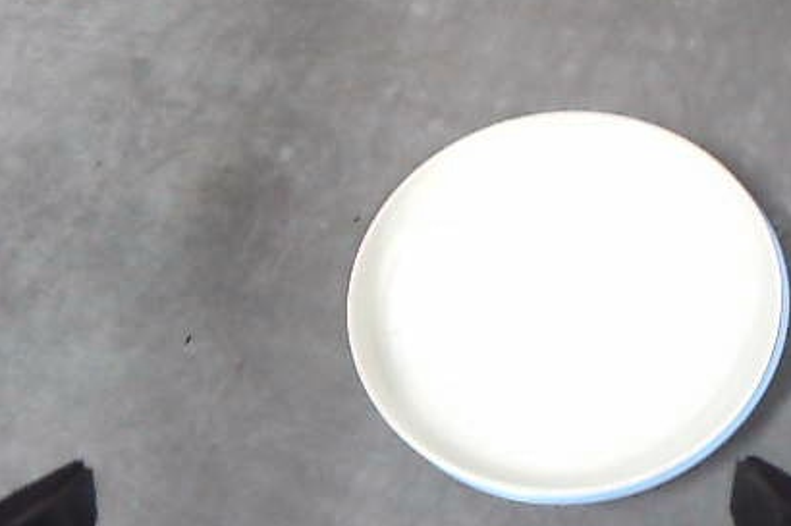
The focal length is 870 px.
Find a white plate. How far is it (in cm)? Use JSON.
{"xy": [566, 301], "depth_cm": 43.6}
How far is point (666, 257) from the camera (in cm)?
42.9
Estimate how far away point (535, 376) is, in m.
0.421
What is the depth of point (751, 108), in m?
0.460
